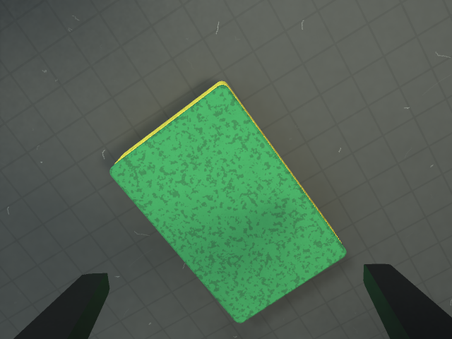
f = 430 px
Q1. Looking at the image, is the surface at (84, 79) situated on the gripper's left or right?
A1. left

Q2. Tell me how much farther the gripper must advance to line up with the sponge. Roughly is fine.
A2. 7cm

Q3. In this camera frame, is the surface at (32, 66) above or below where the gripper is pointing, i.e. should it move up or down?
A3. up

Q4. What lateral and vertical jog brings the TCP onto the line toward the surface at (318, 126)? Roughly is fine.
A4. 4cm right, 2cm up

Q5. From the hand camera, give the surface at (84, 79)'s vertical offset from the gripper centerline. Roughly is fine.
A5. 5cm up

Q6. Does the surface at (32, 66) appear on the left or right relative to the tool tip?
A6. left

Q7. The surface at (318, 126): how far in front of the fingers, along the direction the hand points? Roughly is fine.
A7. 10cm

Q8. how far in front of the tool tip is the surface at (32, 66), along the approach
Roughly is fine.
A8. 9cm

